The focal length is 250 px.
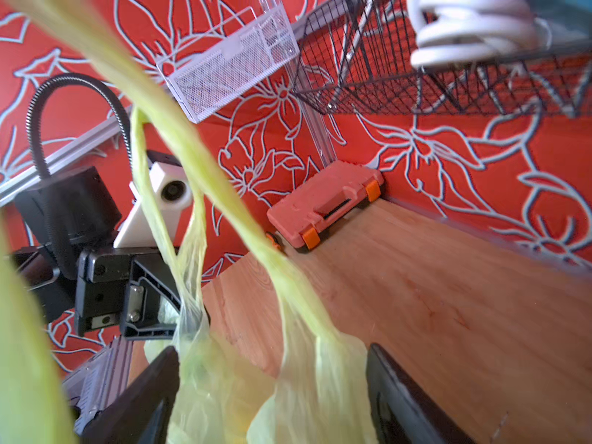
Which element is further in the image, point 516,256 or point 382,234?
point 382,234

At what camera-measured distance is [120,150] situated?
535 millimetres

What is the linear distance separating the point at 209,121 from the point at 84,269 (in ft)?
1.66

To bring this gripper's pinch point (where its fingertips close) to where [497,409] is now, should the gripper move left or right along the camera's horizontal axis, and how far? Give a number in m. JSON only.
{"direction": "right", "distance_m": 0.222}

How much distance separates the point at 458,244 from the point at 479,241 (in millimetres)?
28

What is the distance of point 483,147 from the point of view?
0.39 meters

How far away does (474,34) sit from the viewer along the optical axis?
5.48 inches

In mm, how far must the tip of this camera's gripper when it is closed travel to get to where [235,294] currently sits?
536

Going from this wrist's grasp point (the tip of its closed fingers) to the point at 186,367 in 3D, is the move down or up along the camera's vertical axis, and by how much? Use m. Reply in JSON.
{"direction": "down", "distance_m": 0.040}

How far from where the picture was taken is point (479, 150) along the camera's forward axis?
1.313ft

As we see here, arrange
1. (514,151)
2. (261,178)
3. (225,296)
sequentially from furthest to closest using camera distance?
(261,178) → (225,296) → (514,151)

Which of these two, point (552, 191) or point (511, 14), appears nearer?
point (511, 14)

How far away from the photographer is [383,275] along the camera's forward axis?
18.58 inches

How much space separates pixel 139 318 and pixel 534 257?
526 millimetres

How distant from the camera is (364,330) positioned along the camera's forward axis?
1.347ft

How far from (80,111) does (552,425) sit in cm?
83.7

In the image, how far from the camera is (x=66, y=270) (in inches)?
8.99

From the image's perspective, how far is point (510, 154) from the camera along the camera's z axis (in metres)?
0.37

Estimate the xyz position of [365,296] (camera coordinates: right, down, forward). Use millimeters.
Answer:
(119, 122, 455)

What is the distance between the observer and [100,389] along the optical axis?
54.3 cm

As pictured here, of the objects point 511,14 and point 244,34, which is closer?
point 511,14

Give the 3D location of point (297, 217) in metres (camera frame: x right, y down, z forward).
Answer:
(0.000, -0.011, 0.623)

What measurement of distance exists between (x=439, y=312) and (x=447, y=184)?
8.74 inches

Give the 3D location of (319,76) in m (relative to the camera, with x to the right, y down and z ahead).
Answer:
(0.053, -0.333, 0.609)

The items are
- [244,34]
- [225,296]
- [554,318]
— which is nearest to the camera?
[554,318]

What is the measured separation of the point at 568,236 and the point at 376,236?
0.27 m

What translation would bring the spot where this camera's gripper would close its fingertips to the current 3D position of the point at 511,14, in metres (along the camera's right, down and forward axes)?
(0.119, -0.148, 0.041)
